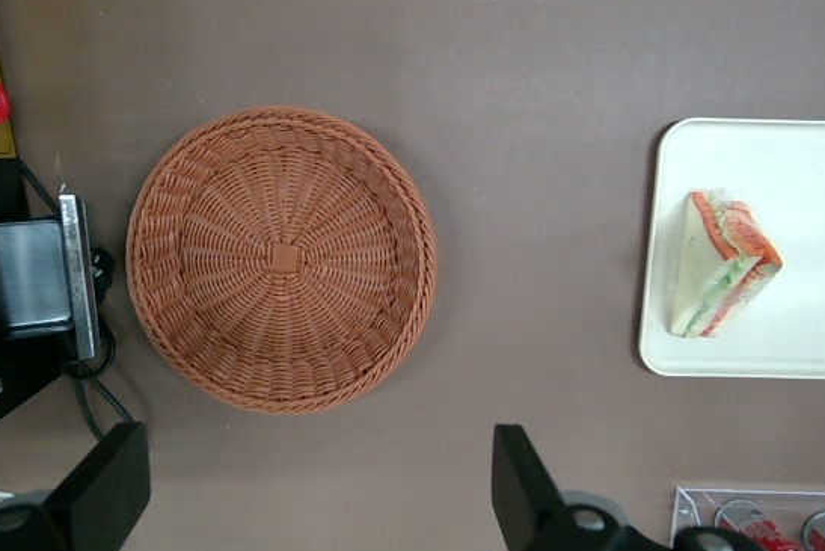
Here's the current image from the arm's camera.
**Looking at the image, is the basket near (282, 243) situated on the gripper's left or right?**
left

**I need the approach-axis distance from the fingertips to the basket near (282, 243). Report lengths in centimetres. Roughly is fine.**
roughly 42 cm

